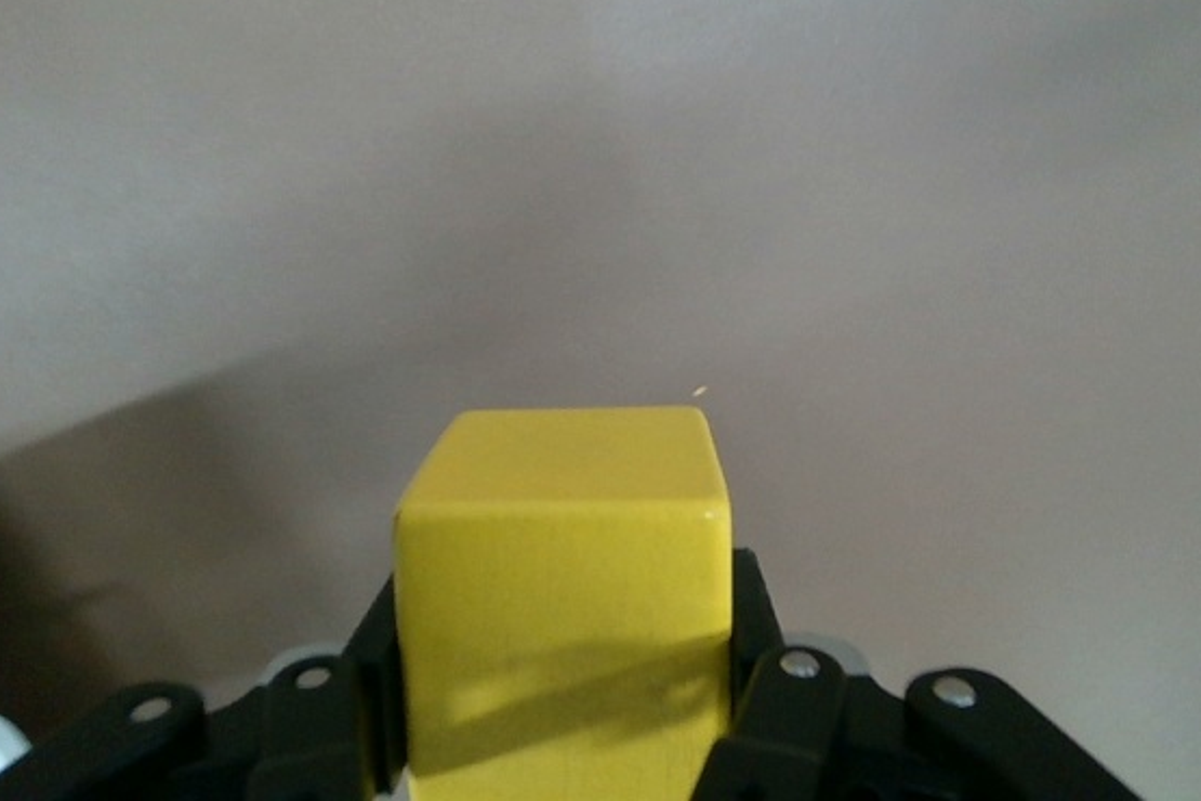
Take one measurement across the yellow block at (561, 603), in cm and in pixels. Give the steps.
True span: about 4.7 cm
Opposite edges: (399, 603), (730, 603)
Span in pixels = 730 - 399 = 331 px
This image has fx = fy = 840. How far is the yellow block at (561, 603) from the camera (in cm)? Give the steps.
Depth = focal length * true span / span in pixels = 840 * 4.7 / 331 = 11.9 cm
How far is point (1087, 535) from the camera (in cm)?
47.1
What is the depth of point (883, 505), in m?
0.465
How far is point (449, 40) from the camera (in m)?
0.397
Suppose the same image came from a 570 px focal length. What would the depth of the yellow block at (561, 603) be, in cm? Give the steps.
Depth = focal length * true span / span in pixels = 570 * 4.7 / 331 = 8.1 cm
